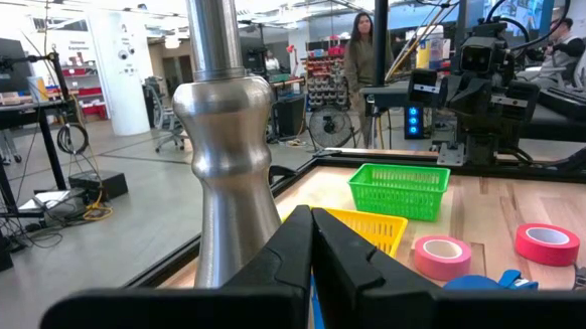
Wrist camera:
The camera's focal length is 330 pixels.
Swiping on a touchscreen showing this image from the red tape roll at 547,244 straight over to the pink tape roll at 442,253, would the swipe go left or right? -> left
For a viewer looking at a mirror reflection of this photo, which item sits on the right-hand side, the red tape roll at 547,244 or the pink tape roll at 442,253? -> the pink tape roll
